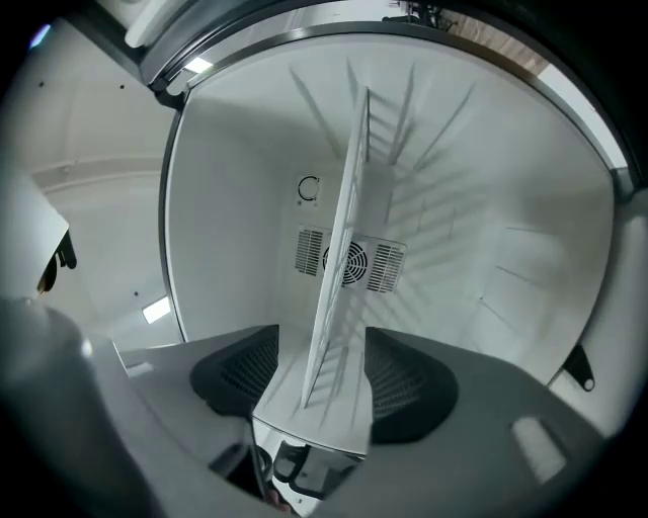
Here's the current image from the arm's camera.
Relative to the camera, the round fan vent @ x=355, y=263 sits at a depth of 10 inches.
The image puts the spot at x=280, y=294 at a depth of 13 inches.
The camera sees the spot at x=235, y=217 at a depth of 7 inches.
The direct distance between the round fan vent @ x=355, y=263 and the spot at x=424, y=293 works out to 6 inches.
Checking the spot at x=306, y=314 against the spot at x=319, y=376, the farther from the camera turns out to be the spot at x=306, y=314.
The scene depth at the spot at x=424, y=293 is 10 inches.
